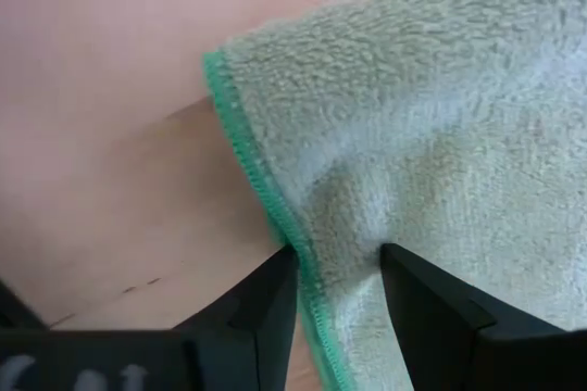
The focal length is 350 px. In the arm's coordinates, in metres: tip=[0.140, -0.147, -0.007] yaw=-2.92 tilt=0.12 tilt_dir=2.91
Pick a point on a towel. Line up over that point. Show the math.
Towel: at (436, 121)
Spot straight below the gripper: (337, 257)
Error right in the image ≈ 0.028 m
Error up in the image ≈ 0.041 m
Image right, in the arm's axes = (cos(yaw), sin(yaw)) = (cos(-2.92), sin(-2.92)) = (-0.976, -0.220)
Image up, in the arm's axes = (-sin(yaw), cos(yaw)) = (0.220, -0.976)
Move = error right * image right + error up * image up = 0.028 * (-0.976, -0.220) + 0.041 * (0.220, -0.976) = (-0.018, -0.046) m
Goal = tip + move = (0.140, -0.147) + (-0.018, -0.046) = (0.122, -0.193) m
Length of the move = sqrt((-0.018)^2 + (-0.046)^2) = 0.049 m
Lined up to begin with (within 0.02 m)? 0.049 >= 0.02, so no
